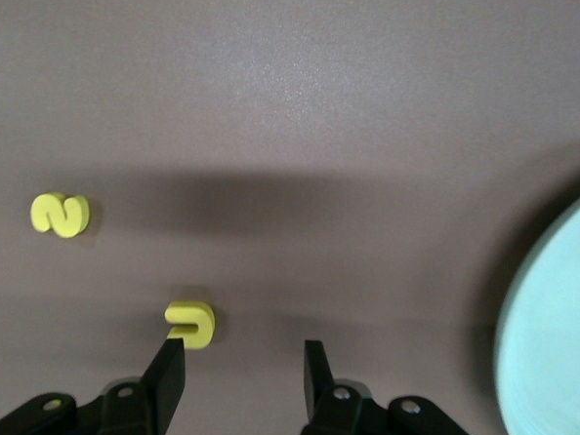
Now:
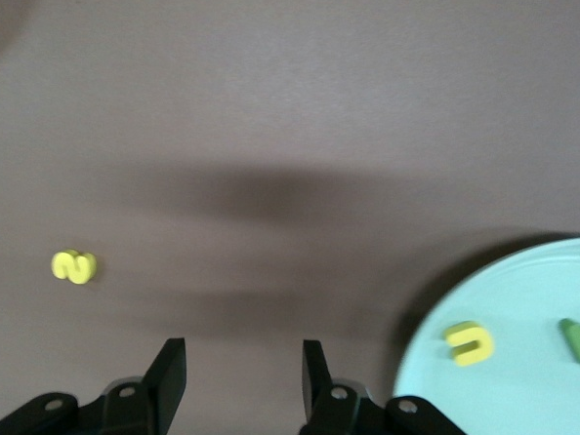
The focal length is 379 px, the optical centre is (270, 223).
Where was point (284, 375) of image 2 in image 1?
[336, 342]
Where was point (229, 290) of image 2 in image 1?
[267, 236]
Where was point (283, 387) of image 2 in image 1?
[335, 358]
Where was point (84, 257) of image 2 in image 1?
[74, 199]
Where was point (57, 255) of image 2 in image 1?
[38, 198]
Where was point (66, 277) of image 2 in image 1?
[51, 228]
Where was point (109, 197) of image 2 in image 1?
[107, 118]
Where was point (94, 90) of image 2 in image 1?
out of view
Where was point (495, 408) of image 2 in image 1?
out of view
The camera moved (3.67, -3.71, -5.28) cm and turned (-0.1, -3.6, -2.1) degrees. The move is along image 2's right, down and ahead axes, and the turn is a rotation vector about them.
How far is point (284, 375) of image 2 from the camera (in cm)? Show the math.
Match in image 1: (336, 342)
Lens distortion: small
With the camera's turn undone = (336, 342) rotated by (0.1, 3.6, 2.1) degrees = (356, 346)
Parallax in x = 356 - 284 = 72 px
Pixels from centre = 356 - 270 = 86 px
Depth = (focal length * move right - pixels from centre * move ahead) / parallax = (379 * 3.67 - 86 * (-5.28)) / 72 = (1390.93 - (-454.08)) / 72 = 1845.01 / 72 = 25.6 cm
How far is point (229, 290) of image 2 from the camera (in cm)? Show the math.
Match in image 1: (267, 236)
Lens distortion: small
With the camera's turn undone = (267, 236) rotated by (0.1, 3.6, 2.1) degrees = (290, 236)
Parallax in x = 290 - 229 = 61 px
Pixels from centre = 290 - 270 = 20 px
Depth = (focal length * move right - pixels from centre * move ahead) / parallax = (379 * 3.67 - 20 * (-5.28)) / 61 = (1390.93 - (-105.6)) / 61 = 1496.53 / 61 = 24.5 cm
